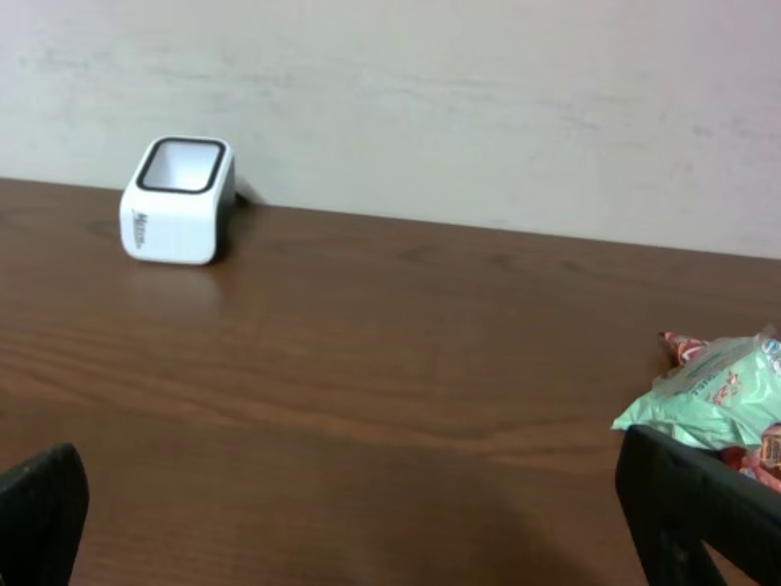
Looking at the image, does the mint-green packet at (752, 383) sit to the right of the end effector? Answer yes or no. yes
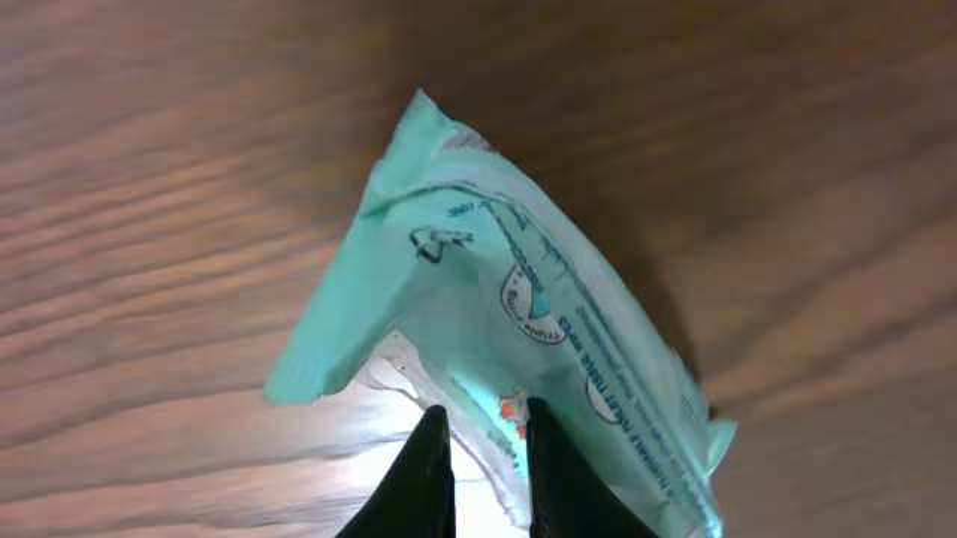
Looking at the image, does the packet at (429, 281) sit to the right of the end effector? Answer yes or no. no
